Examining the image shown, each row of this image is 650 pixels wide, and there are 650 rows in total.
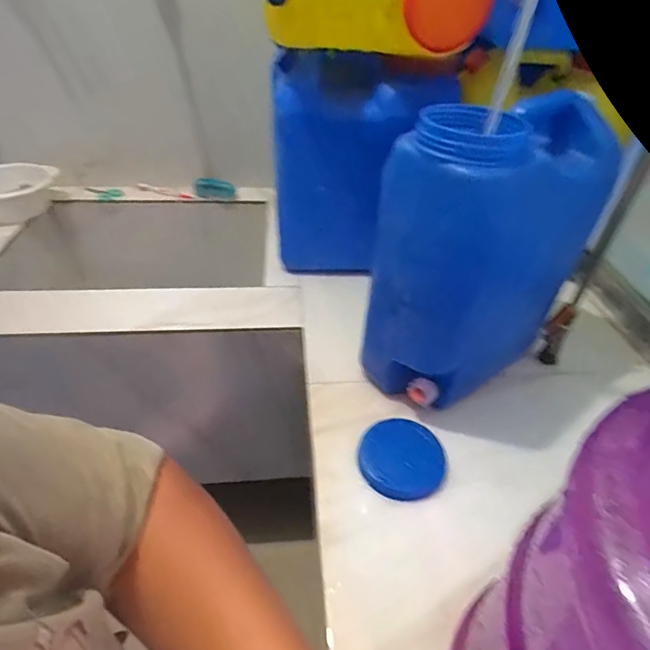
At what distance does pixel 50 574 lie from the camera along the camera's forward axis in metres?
0.20

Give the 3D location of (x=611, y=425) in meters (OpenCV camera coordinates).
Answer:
(0.159, 0.056, 0.248)

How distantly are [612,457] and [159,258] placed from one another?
112.5 centimetres

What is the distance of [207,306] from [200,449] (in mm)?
353

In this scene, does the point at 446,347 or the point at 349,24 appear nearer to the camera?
the point at 446,347

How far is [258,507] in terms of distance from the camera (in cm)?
87.8

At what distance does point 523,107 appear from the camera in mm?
522

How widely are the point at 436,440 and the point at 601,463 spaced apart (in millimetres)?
426

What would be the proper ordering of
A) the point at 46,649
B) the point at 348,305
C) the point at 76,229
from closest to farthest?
the point at 46,649 → the point at 348,305 → the point at 76,229

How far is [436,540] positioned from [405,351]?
24.1 centimetres

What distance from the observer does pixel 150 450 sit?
329 millimetres

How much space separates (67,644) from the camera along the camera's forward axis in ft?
0.61

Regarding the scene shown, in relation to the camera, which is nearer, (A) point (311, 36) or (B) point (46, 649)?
(B) point (46, 649)

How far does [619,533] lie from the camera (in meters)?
0.20

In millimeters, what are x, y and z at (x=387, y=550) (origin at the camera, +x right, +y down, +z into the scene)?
(76, 273, 539)

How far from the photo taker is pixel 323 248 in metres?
0.92

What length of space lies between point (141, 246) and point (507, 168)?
3.066ft

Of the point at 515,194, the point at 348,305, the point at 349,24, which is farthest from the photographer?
the point at 348,305

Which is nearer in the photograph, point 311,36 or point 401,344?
point 401,344

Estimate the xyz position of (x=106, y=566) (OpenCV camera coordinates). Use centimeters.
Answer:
(-13.5, 14.9, 27.5)

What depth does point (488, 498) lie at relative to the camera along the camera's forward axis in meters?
0.58

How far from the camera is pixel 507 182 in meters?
0.51

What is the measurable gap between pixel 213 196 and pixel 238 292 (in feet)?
1.50
